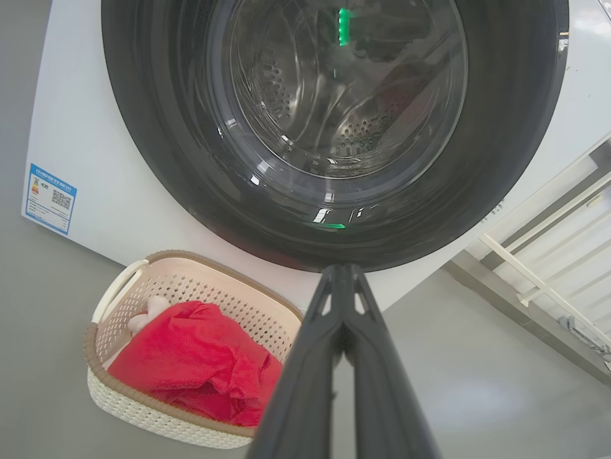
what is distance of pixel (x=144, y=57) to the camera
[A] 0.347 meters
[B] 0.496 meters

A

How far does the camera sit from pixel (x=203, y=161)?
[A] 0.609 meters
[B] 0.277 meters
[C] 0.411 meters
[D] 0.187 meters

C

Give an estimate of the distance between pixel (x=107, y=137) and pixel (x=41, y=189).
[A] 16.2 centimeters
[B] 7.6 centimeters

A

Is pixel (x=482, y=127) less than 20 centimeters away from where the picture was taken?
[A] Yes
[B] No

B

